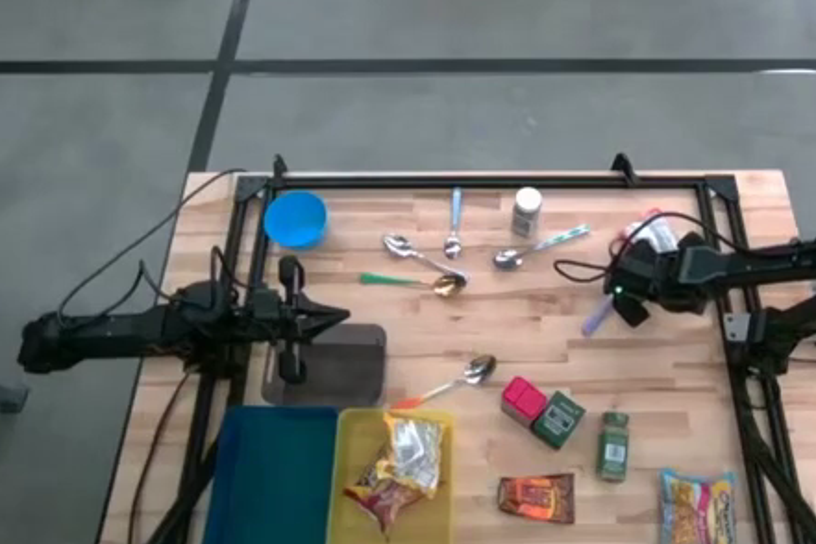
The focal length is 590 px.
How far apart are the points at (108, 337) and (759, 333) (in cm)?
96.4
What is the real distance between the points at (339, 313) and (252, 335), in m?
0.128
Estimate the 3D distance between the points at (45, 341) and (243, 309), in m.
0.288
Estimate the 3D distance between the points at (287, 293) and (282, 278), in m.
0.024
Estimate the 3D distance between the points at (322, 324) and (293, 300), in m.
0.061
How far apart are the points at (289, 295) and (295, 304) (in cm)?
1.6
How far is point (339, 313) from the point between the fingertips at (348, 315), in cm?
1.5
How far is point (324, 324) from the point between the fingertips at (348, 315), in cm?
3.8
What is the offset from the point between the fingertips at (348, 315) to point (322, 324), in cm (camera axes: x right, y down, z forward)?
-3.5, 1.2, -1.8
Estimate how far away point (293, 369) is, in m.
0.830
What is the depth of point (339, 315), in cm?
88.3
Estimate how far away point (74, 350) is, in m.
0.910
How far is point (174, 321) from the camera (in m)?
0.856
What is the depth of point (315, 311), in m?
0.880
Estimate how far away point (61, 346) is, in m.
0.870
